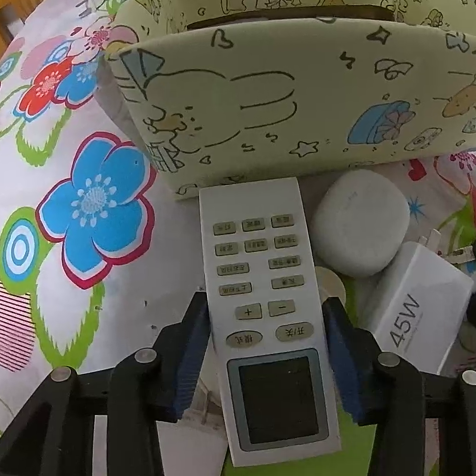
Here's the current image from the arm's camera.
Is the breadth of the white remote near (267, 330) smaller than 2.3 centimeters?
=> no
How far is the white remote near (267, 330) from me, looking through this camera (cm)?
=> ~10.4 centimeters
